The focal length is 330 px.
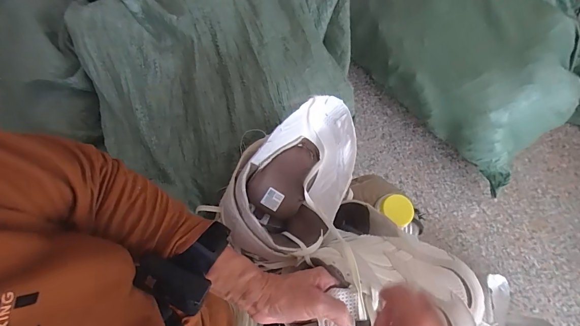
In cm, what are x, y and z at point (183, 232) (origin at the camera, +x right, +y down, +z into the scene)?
(-11.0, 7.2, 33.8)

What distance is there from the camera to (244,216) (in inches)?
15.50

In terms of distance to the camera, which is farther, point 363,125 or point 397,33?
point 363,125

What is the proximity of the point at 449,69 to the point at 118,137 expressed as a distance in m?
0.775

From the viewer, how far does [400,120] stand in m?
1.071

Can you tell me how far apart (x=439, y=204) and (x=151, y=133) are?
2.802 ft

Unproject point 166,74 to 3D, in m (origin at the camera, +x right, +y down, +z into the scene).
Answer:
(-0.190, -0.136, 0.504)

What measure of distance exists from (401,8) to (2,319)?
3.306 feet

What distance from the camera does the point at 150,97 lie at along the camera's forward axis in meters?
0.484

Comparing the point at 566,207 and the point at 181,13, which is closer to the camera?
the point at 181,13

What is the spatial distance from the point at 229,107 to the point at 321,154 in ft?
0.563

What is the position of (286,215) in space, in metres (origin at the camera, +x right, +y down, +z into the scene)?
(-0.005, 0.075, 0.466)

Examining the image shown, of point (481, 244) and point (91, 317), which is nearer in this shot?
point (91, 317)

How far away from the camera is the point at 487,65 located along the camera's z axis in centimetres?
79.2

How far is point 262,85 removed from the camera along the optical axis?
51.1 centimetres

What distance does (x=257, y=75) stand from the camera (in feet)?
1.693

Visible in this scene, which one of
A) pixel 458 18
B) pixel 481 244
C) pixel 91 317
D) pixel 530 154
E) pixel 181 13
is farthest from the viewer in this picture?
pixel 530 154

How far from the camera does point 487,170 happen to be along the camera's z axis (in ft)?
3.047

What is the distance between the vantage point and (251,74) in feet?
1.707

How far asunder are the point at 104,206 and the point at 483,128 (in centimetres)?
85.8

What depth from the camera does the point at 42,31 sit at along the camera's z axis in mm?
471

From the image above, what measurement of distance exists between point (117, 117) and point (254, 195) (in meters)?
0.222

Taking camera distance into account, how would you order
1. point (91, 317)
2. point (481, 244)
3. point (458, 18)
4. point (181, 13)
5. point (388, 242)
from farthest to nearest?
point (481, 244) → point (458, 18) → point (181, 13) → point (388, 242) → point (91, 317)
